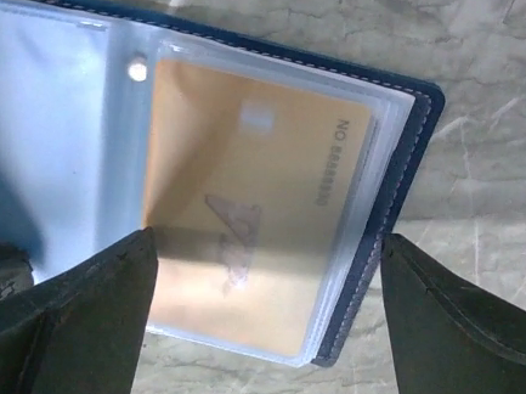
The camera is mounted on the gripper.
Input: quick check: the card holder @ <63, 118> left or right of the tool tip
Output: left
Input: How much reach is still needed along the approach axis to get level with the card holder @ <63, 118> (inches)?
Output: 0.7 in
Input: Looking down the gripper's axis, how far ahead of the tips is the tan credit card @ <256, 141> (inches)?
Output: 0.6 in
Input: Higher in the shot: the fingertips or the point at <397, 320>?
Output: the fingertips
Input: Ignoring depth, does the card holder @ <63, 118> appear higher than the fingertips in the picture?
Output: yes
